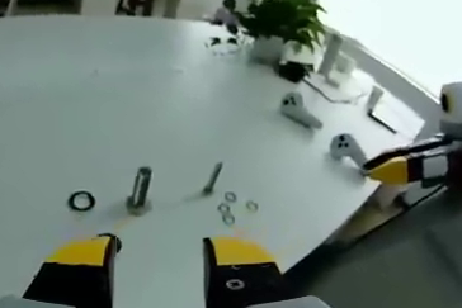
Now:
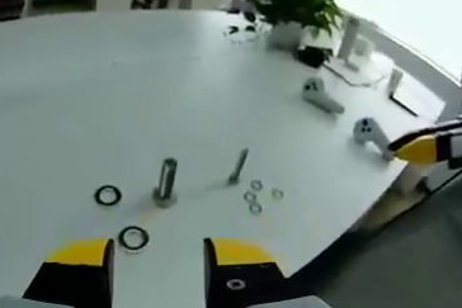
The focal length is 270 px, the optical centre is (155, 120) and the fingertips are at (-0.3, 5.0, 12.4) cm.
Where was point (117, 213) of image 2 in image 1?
[90, 219]
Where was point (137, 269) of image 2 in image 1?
[121, 274]
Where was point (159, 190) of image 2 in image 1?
[132, 198]
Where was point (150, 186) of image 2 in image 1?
[124, 194]
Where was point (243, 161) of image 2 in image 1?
[217, 173]
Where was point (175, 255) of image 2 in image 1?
[154, 261]
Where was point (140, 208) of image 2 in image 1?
[113, 215]
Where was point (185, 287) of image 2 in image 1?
[171, 291]
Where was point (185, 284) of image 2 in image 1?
[170, 288]
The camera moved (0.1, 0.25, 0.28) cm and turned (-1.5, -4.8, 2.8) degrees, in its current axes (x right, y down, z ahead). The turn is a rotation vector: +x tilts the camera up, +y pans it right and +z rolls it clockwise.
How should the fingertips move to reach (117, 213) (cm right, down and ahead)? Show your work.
In image 1: (90, 219)
Lens distortion: small
Without the rotation = (90, 219) rotated by (1.5, 4.8, -2.8) degrees = (119, 212)
Parallax in x = 119 - 117 = 2 px, too small to triangulate
Estimated depth ≈ 32.2 cm
Right of the camera ≈ -4.8 cm
Down from the camera ≈ 11.7 cm
From the fingertips = (right, down, depth) - fingertips = (-4.8, 11.7, 32.2) - (-0.3, 5.0, 12.4) = (-4.5, 6.7, 19.8) cm
Between the fingers? no
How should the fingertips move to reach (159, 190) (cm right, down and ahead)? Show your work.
In image 1: (132, 198)
Lens distortion: small
Without the rotation = (132, 198) rotated by (1.5, 4.8, -2.8) degrees = (158, 191)
Parallax in x = 158 - 159 = -1 px, too small to triangulate
Estimated depth ≈ 34.1 cm
Right of the camera ≈ 0.5 cm
Down from the camera ≈ 9.1 cm
From the fingertips = (right, down, depth) - fingertips = (0.5, 9.1, 34.1) - (-0.3, 5.0, 12.4) = (0.8, 4.1, 21.7) cm
Between the fingers? no
